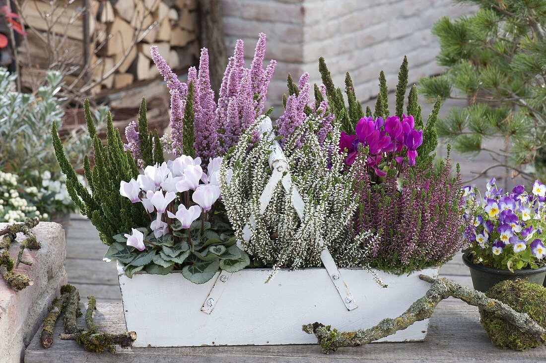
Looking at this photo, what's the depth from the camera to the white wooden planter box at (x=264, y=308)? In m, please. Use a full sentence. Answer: The white wooden planter box at (x=264, y=308) lies at roughly 1.35 m from the camera.
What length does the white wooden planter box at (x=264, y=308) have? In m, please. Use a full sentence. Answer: Physically, the white wooden planter box at (x=264, y=308) is about 0.45 m in length.
